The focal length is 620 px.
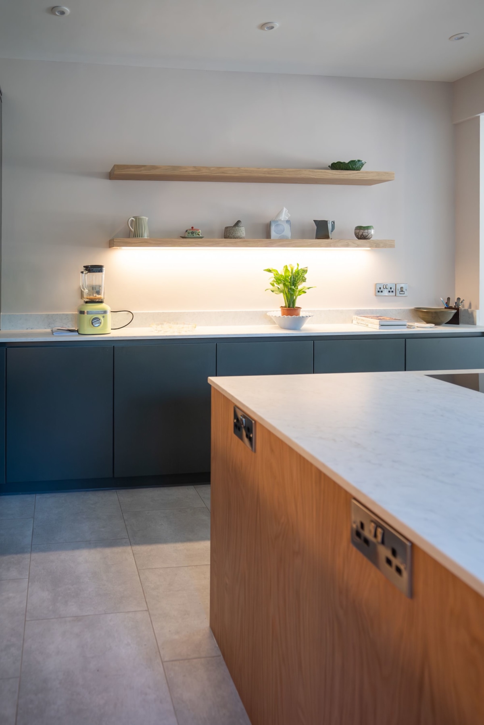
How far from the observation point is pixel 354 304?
4.37m

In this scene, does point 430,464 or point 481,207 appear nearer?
point 430,464

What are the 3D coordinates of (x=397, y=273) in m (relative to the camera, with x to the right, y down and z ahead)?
(1.10, -0.64, 4.42)

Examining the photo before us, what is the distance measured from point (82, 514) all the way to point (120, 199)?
1.96 metres

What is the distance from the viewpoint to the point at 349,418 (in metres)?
1.43

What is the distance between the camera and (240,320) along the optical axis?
13.6ft

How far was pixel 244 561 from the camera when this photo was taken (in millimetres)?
1706

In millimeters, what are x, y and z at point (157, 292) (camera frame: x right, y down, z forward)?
(-545, -453, 4023)

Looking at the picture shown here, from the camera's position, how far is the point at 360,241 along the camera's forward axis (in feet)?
13.3

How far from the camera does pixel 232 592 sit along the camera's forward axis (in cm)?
181

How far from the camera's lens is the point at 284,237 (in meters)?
4.06

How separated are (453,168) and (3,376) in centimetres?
334

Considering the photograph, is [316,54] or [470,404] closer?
[470,404]

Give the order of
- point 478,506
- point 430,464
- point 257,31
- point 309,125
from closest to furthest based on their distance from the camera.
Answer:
point 478,506 < point 430,464 < point 257,31 < point 309,125

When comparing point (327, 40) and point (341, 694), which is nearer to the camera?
point (341, 694)

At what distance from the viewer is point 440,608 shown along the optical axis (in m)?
0.79

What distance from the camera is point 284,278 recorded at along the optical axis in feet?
13.2

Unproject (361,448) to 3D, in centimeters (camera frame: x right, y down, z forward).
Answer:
(22, 16, 117)

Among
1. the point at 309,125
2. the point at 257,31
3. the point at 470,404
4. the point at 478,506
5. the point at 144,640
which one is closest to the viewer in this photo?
the point at 478,506

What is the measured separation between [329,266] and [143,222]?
132 cm

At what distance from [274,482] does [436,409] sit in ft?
1.47

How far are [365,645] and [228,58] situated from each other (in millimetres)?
3734

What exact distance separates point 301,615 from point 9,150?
3429 mm
